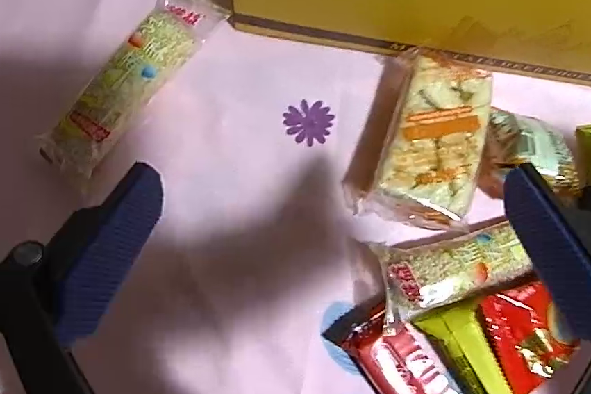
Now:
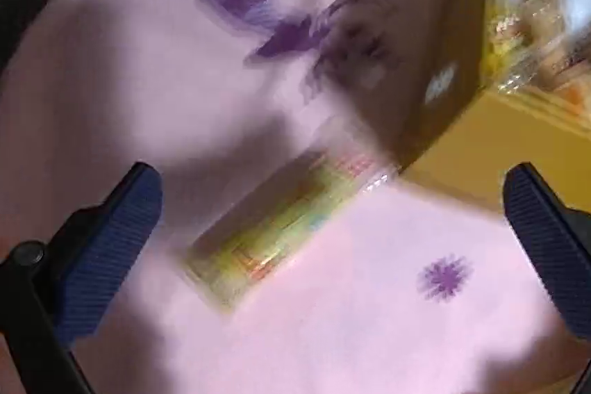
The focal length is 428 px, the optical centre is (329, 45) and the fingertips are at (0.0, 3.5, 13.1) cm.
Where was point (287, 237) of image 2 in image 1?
[124, 92]
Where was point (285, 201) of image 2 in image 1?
[117, 57]
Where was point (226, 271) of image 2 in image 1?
[68, 137]
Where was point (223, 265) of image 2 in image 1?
[64, 132]
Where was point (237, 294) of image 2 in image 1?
[84, 161]
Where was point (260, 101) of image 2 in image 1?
out of view
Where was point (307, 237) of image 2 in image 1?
[147, 91]
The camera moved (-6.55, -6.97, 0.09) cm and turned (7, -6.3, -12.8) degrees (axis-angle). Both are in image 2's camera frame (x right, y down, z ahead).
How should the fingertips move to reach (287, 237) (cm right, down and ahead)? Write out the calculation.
Match in image 1: (124, 92)
Lens distortion: too large to triangulate
Depth ≈ 19.2 cm
Right of the camera ≈ -2.0 cm
Down from the camera ≈ 9.3 cm
Offset = (right, down, depth) − fingertips = (-2.0, 9.3, 19.2) − (0.0, 3.5, 13.1) = (-2.0, 5.8, 6.1) cm
Between the fingers? no
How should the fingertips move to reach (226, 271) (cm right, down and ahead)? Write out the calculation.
Match in image 1: (68, 137)
Lens distortion: too large to triangulate
Depth ≈ 17.8 cm
Right of the camera ≈ -4.9 cm
Down from the camera ≈ 10.7 cm
Offset = (right, down, depth) − fingertips = (-4.9, 10.7, 17.8) − (0.0, 3.5, 13.1) = (-4.9, 7.2, 4.7) cm
Between the fingers? no
